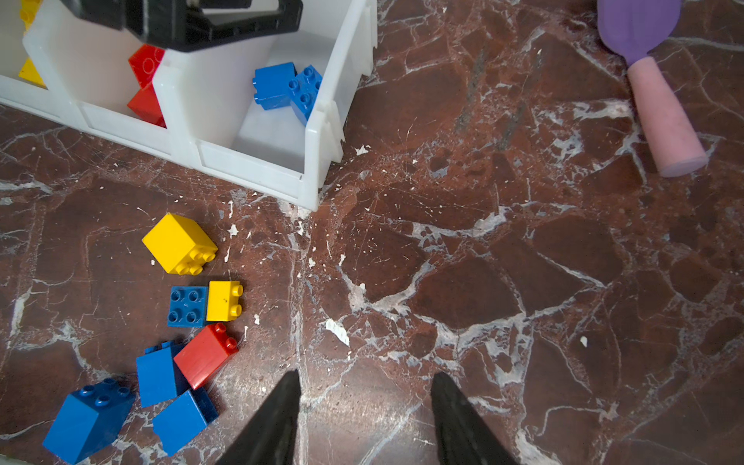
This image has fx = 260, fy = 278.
Q: After a pan to centre the yellow lego at (x=182, y=247) that stops halfway, on which side of centre does the yellow lego at (x=182, y=247) remain, left or right?
A: left
Q: Suppose you trimmed away the left half of the picture. Would most of the blue lego at (x=91, y=417) remain?
A: no
